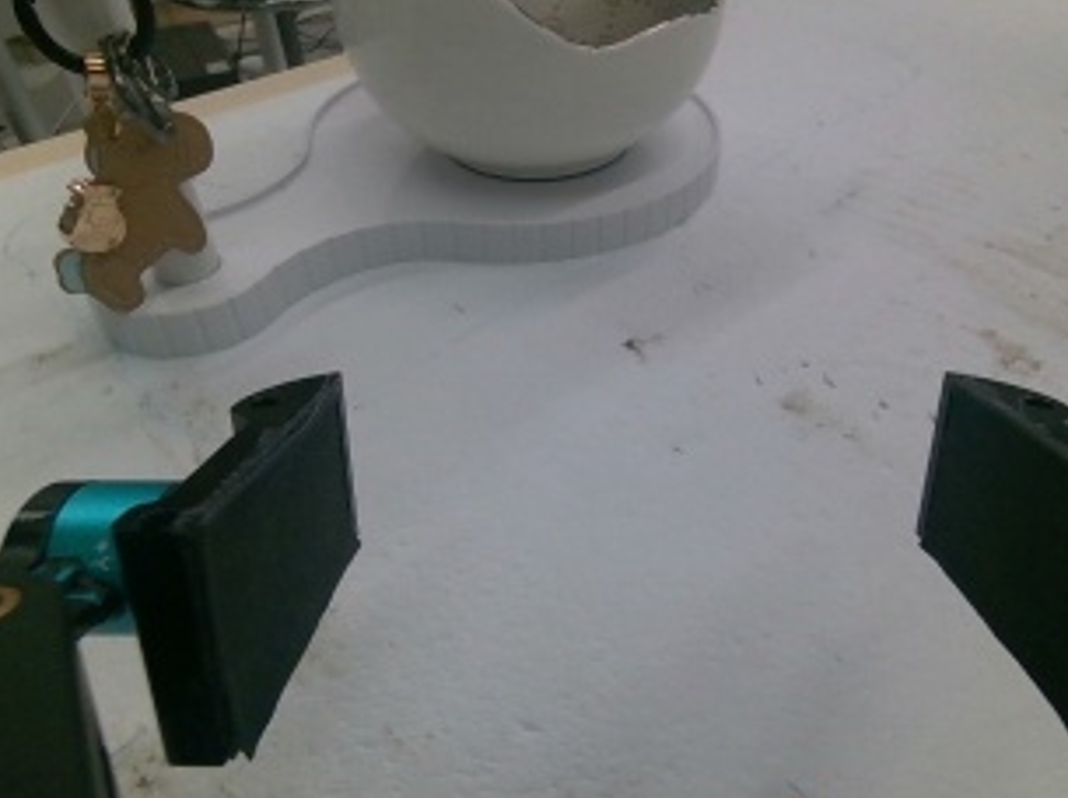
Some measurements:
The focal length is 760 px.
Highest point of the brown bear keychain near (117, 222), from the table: 79 millimetres.
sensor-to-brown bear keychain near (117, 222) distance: 201 millimetres.
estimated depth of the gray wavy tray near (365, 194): 274 millimetres.
